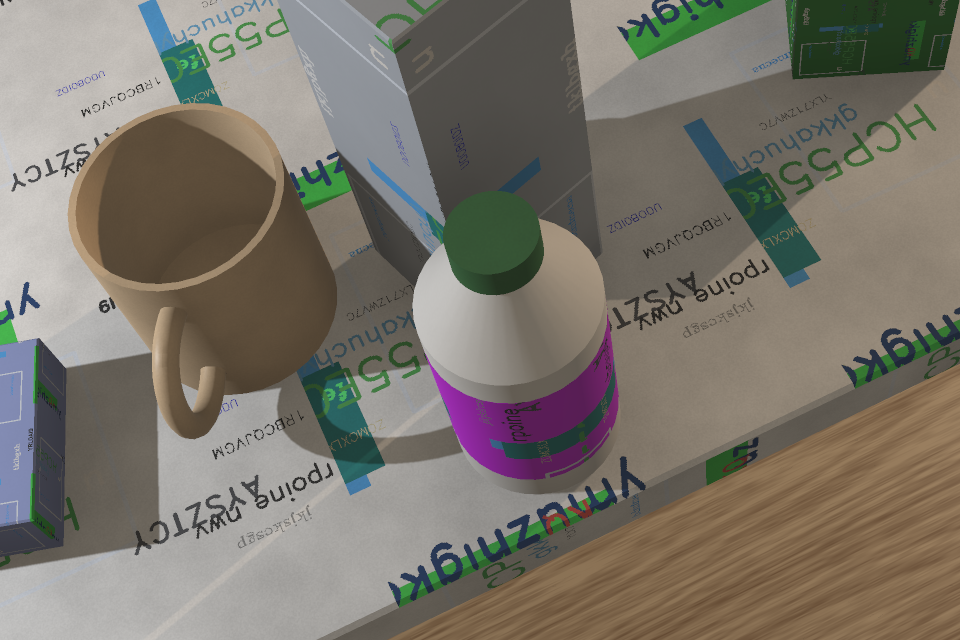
| further back: the mug at (189, 224) or the bottle at (519, 345) | mug |
| further back: the surface at (425, 190) or the surface at (858, 494) | surface at (858, 494) |
| further back: the surface at (394, 213) or the surface at (818, 563) | surface at (818, 563) |
| the surface at (614, 431) z distance from camera (millimeters) | 548 |
| measured depth of the surface at (215, 348) (millimeters) | 553 |
| the surface at (540, 414) depth estimate (millimeters) | 488 |
| distance the surface at (614, 431) to the surface at (540, 414) (millimeters) | 68 |
